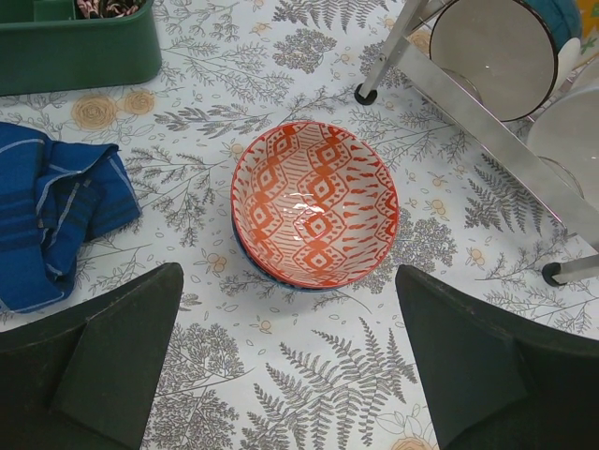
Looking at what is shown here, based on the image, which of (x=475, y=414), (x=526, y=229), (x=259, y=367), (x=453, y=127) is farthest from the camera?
(x=453, y=127)

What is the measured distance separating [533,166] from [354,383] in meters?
0.24

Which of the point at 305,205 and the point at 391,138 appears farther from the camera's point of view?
the point at 391,138

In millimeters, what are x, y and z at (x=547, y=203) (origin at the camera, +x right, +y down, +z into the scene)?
(225, -22, 320)

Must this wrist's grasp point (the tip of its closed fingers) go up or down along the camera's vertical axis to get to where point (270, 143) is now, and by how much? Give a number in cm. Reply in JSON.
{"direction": "up", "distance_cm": 7.7}

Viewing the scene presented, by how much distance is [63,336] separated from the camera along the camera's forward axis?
0.249ft

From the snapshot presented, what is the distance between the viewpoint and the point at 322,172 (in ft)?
0.96

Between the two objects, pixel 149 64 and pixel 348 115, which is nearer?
pixel 149 64

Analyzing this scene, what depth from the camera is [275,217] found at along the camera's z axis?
0.938ft

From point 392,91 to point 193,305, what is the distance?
0.30 metres

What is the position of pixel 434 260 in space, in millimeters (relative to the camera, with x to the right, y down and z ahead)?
(134, 30, 343)

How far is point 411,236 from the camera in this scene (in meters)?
0.35

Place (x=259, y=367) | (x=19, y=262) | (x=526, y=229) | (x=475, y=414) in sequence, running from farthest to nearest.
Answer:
(x=526, y=229) > (x=259, y=367) > (x=19, y=262) > (x=475, y=414)

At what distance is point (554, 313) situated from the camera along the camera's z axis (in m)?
0.34

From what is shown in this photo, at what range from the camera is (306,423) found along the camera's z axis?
28.7 centimetres

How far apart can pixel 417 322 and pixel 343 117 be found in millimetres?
288

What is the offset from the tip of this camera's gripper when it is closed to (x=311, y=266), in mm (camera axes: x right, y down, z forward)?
(15, 10, 123)

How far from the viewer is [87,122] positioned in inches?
13.18

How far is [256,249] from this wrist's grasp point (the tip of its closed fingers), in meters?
0.09

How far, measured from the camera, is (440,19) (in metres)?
0.30

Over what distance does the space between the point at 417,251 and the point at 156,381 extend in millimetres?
276

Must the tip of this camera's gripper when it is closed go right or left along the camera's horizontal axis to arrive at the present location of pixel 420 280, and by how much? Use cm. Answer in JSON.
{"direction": "right", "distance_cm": 4.5}

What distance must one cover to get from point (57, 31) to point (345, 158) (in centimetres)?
23.5

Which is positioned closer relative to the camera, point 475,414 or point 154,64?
point 475,414

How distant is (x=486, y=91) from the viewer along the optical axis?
0.33 m

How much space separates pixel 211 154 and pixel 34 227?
157 mm

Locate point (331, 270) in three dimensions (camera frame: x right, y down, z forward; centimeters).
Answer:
(2.9, 3.0, 26.5)
